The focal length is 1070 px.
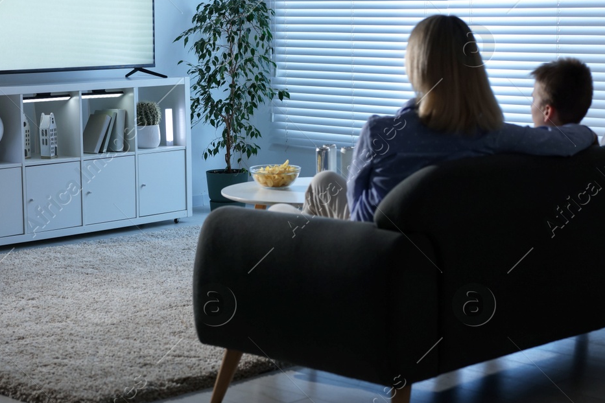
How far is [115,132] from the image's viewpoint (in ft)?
19.2

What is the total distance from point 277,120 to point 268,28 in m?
0.64

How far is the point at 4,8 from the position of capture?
540cm

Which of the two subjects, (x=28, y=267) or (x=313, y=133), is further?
(x=313, y=133)

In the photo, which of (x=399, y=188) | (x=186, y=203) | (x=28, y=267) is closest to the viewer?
(x=399, y=188)

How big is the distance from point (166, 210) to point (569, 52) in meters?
2.39

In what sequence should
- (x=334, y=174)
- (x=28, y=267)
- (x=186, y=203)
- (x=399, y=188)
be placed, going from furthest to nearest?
(x=186, y=203) > (x=28, y=267) > (x=334, y=174) > (x=399, y=188)

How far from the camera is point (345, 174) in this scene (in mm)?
4483

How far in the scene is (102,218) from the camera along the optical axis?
5785mm

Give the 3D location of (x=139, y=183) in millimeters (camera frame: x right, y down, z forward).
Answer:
(-902, -99, 5942)

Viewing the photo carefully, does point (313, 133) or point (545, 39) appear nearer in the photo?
point (545, 39)

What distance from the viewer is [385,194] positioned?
2736 mm

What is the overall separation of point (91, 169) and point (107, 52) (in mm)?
704

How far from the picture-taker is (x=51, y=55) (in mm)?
5652

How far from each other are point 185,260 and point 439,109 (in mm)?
2607

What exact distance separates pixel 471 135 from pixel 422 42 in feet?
0.89

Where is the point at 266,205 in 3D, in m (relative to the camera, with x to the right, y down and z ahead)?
(-0.15, 0.02, 4.42)

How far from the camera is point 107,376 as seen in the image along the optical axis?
3.25 meters

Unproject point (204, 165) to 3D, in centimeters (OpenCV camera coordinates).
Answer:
(-62, -23, 685)

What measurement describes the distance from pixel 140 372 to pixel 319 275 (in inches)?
34.6

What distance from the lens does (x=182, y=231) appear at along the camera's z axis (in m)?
5.90

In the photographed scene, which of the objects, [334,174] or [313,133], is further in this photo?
[313,133]

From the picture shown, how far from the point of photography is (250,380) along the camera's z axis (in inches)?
129
